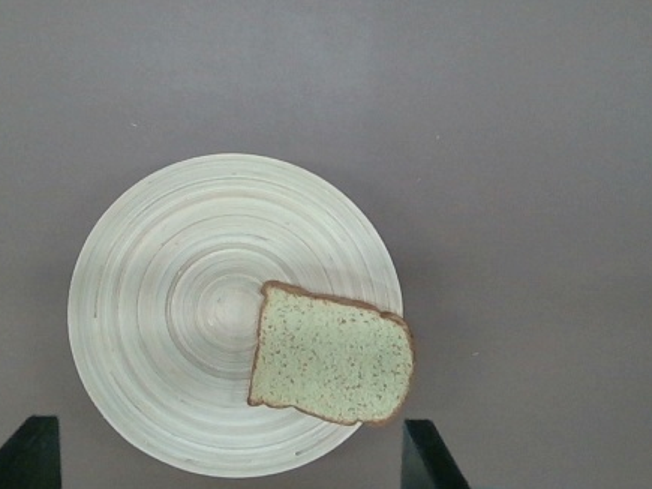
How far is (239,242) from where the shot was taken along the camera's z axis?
1.752 ft

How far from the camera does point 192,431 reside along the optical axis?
552mm

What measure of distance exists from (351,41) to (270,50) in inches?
2.92

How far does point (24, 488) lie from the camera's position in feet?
0.418

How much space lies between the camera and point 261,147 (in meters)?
0.535

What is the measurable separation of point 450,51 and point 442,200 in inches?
5.38

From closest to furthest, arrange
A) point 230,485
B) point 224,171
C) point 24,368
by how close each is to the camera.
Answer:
point 224,171, point 24,368, point 230,485

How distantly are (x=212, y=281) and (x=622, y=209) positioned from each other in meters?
0.394

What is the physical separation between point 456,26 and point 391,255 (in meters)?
0.219

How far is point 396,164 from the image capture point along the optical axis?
549mm

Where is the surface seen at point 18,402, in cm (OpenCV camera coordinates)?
(-30.2, 15.6, 55.1)

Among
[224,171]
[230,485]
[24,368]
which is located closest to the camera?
[224,171]

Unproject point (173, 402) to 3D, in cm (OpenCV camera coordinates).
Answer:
(-14.6, 15.0, 54.9)

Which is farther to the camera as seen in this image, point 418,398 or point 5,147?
point 418,398

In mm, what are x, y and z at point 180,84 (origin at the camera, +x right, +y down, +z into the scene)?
(-133, -146, 515)

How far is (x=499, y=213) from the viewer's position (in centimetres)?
56.6

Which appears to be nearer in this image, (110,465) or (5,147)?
(5,147)

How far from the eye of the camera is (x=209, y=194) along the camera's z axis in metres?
0.511

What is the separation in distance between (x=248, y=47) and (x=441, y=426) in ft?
1.352

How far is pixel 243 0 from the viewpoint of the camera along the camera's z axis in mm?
507

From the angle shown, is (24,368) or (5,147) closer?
(5,147)

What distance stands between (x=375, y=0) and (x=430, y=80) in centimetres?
8.8

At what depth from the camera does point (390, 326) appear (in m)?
0.516
